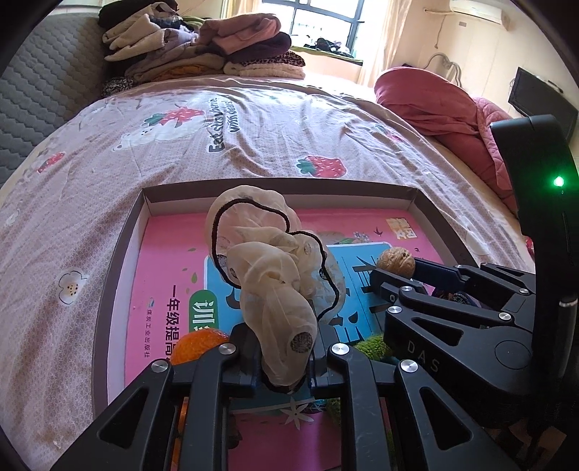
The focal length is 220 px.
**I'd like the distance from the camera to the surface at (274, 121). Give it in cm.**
roughly 34.6 cm

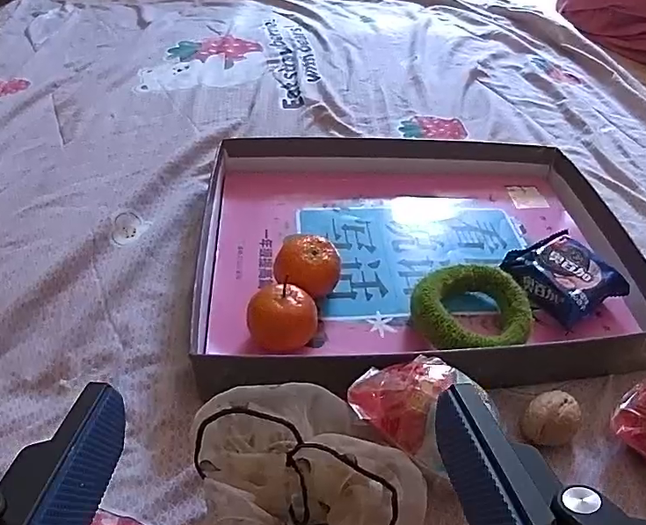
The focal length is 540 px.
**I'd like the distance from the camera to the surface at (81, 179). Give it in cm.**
roughly 41.2 cm

